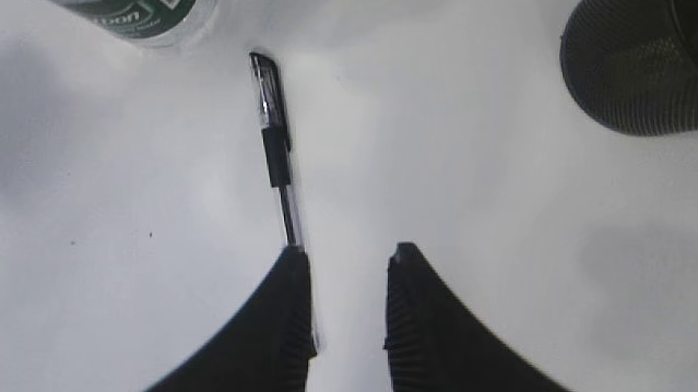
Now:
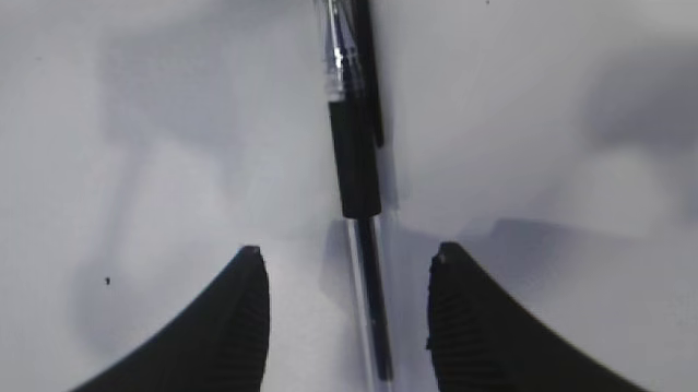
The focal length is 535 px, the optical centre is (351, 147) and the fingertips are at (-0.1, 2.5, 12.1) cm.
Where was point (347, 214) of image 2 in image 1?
[273, 185]
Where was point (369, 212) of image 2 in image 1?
[284, 182]
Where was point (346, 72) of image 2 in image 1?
[269, 113]
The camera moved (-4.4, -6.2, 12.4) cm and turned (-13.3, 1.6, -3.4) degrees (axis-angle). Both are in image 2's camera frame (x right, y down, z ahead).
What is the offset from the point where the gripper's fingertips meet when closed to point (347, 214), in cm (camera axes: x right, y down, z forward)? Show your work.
Match in image 1: (273, 185)
Lens distortion: small
Corrected for the turn = (273, 185) rotated by (13.3, -1.6, 3.4) degrees = (258, 55)
Shift in y = 55 - 214 = -159 px
Pixels from centre = 55 - 147 = -92 px
Depth = (focal length * move down - pixels from centre * move ahead) / shift = (535 * (-6.2) - (-92) * 12.4) / (-159) = (-3317 - (-1140.8)) / (-159) = -2176.2 / (-159) = 13.7 cm
Right of the camera = (x - centre x) * depth / focal length = (347 - 351) * 13.7 / 535 = -0.1 cm
Down from the camera = (y - centre y) * depth / focal length = (214 - 147) * 13.7 / 535 = 1.7 cm
From the fingertips = (right, down, depth) - fingertips = (-0.1, 1.7, 13.7) - (-0.1, 2.5, 12.1) = (0.0, -0.8, 1.6) cm
Is that point where the fingertips would close? no
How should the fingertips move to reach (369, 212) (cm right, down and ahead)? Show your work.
Match in image 1: (284, 182)
Lens distortion: small
Corrected for the turn = (284, 182) rotated by (13.3, -1.6, 3.4) degrees = (269, 52)
Shift in y = 52 - 212 = -160 px
Pixels from centre = 52 - 147 = -95 px
Depth = (focal length * move down - pixels from centre * move ahead) / shift = (535 * (-6.2) - (-95) * 12.4) / (-160) = (-3317 - (-1178)) / (-160) = -2139 / (-160) = 13.4 cm
Right of the camera = (x - centre x) * depth / focal length = (369 - 351) * 13.4 / 535 = 0.5 cm
Down from the camera = (y - centre y) * depth / focal length = (212 - 147) * 13.4 / 535 = 1.6 cm
From the fingertips = (right, down, depth) - fingertips = (0.5, 1.6, 13.4) - (-0.1, 2.5, 12.1) = (0.6, -0.9, 1.3) cm
Is that point where the fingertips would close? no
